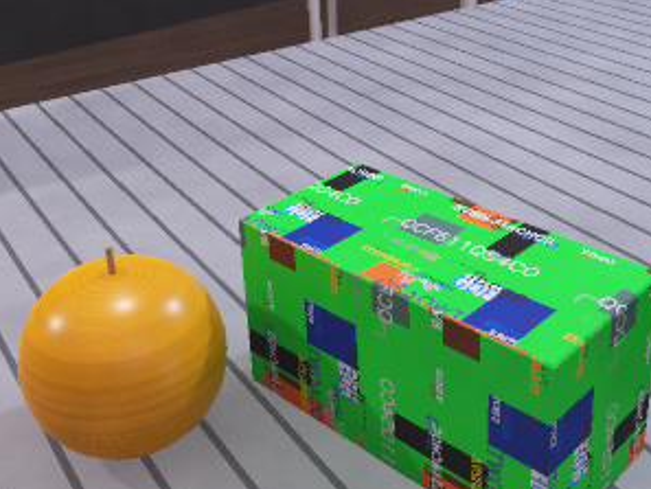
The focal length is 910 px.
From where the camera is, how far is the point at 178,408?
0.304m

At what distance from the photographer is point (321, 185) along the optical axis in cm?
34.8

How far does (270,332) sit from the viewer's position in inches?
13.40

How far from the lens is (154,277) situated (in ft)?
1.018

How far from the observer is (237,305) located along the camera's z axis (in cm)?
40.9

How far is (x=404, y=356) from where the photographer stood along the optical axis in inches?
11.41

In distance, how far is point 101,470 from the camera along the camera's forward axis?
0.325 m

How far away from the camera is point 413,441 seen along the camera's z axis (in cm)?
30.3
